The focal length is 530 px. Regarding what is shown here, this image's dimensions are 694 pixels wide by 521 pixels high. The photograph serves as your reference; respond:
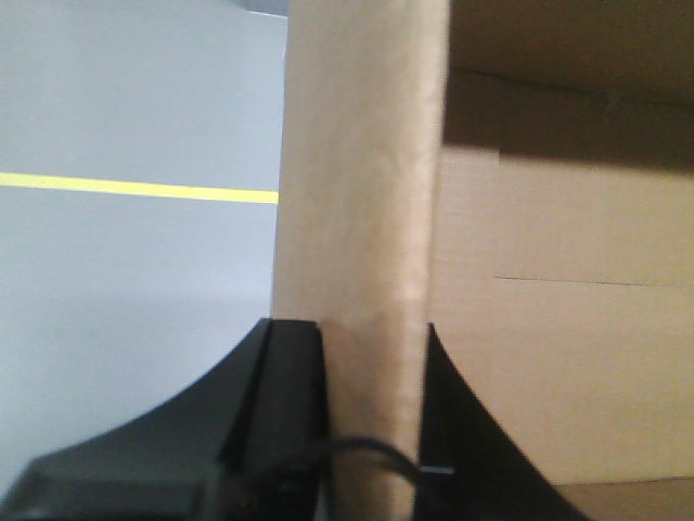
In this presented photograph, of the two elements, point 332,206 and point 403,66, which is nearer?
point 403,66

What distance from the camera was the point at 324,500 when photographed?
3.53 inches

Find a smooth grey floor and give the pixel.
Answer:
[130, 315]

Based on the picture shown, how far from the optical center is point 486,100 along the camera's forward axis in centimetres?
34.4

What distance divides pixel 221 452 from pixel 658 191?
39.8 centimetres

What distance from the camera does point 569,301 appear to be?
0.348 m

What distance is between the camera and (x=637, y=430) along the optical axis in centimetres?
35.2

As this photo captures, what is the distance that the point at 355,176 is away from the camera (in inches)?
3.89

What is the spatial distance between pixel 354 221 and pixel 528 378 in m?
0.282

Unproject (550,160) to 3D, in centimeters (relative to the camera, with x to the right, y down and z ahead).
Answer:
(14.0, -4.9, 34.9)

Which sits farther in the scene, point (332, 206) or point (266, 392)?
point (332, 206)

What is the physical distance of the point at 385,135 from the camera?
8.7 cm

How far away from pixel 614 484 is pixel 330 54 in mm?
358

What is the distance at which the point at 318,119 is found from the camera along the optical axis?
0.135 m

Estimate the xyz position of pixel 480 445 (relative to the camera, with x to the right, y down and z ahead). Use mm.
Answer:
(20, 28, 72)

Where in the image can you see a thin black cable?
(363, 448)

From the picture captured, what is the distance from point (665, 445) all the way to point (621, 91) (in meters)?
0.238

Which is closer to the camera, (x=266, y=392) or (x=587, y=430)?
(x=266, y=392)

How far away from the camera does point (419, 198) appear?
3.10 inches
